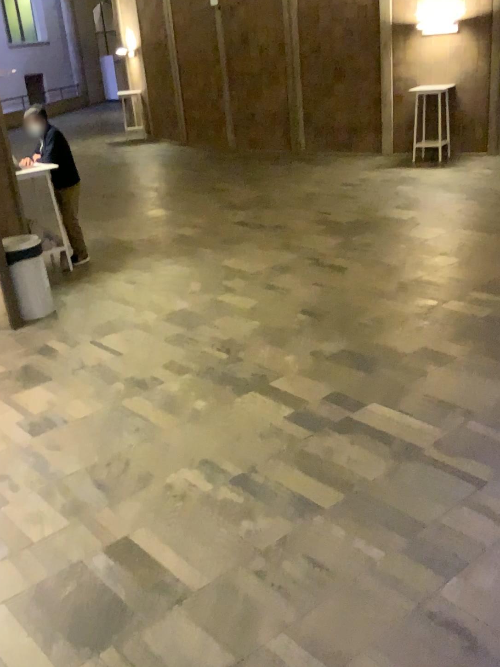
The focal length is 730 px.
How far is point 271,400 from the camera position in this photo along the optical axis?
16.1 feet

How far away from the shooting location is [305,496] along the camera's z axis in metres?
3.88

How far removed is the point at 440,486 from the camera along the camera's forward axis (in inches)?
152

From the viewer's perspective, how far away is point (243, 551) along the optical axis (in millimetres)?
3514

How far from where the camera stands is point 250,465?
13.8ft

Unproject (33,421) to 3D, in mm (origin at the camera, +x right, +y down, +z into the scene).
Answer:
(-1451, 588, 4902)

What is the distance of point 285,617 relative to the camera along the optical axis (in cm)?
309

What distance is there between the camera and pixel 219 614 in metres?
3.14

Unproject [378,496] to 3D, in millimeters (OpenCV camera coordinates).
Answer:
(671, 856, 3819)

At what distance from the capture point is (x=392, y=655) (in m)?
2.85

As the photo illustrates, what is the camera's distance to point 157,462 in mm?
4335

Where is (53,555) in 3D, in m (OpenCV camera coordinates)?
(-0.97, 1.10, 3.60)
